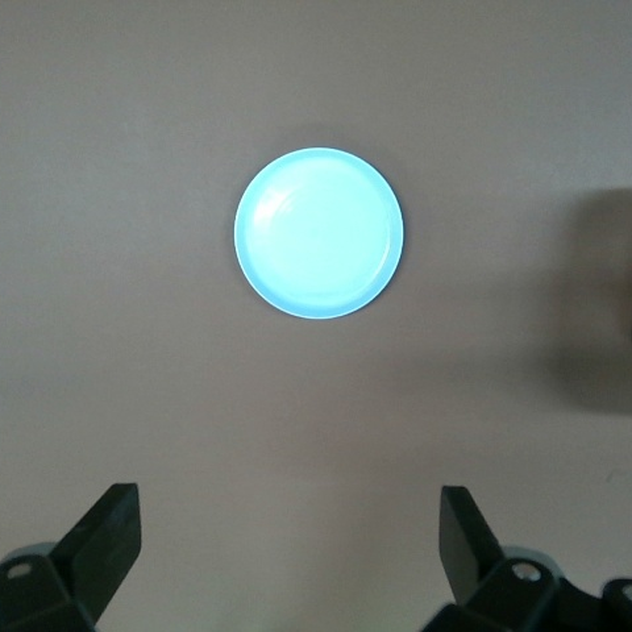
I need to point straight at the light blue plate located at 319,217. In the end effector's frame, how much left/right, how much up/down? Move 7 mm right and 141 mm up.
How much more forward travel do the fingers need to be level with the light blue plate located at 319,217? 414 mm or so.
